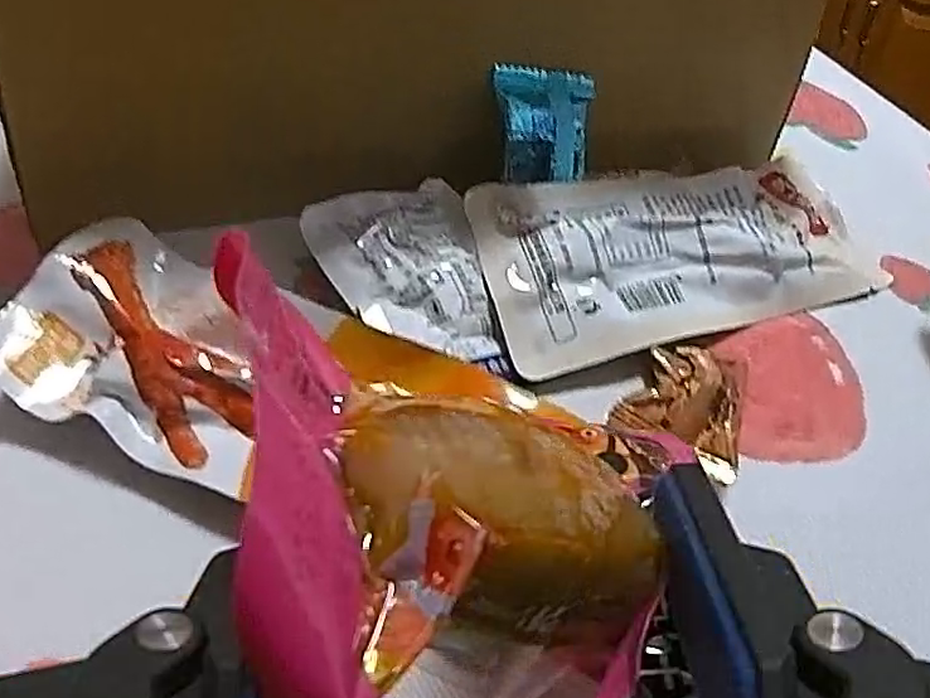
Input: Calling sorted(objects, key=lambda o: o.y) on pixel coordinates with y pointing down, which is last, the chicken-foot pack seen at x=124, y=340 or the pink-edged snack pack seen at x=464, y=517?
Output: the pink-edged snack pack
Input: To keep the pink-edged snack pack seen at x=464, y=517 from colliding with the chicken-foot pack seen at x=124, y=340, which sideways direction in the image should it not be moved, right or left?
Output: left
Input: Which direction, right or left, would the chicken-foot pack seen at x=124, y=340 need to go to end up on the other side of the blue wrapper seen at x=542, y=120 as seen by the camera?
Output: right
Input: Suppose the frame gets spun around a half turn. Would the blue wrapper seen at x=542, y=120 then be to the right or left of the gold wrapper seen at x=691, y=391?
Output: right
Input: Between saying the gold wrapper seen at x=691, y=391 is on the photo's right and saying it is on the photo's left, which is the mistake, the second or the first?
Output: the second
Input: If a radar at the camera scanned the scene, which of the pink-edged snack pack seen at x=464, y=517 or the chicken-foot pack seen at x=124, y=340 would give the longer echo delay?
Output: the chicken-foot pack
